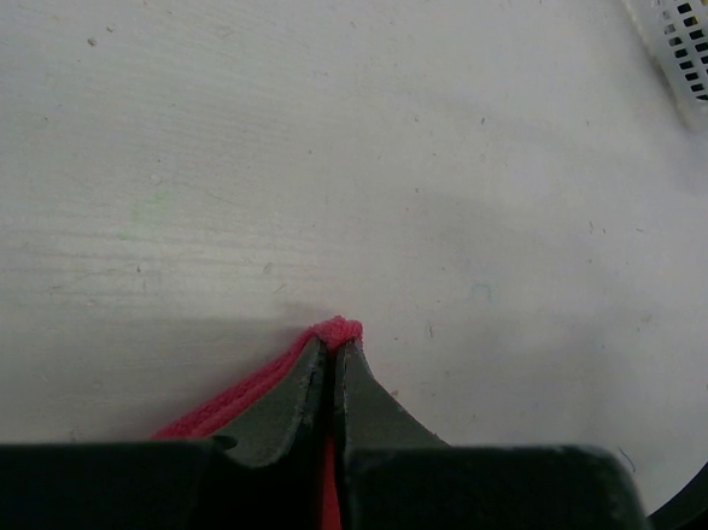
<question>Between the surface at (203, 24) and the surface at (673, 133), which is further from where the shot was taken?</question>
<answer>The surface at (673, 133) is the farther one.</answer>
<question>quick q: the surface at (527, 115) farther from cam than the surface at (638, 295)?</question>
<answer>nope</answer>
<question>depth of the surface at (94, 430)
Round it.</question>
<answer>It's roughly 12 cm from the lens.</answer>
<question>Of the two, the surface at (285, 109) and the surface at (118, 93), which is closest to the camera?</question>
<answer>The surface at (118, 93) is nearer.</answer>
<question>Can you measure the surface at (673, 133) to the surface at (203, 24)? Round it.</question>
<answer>Straight line: 37 cm.</answer>
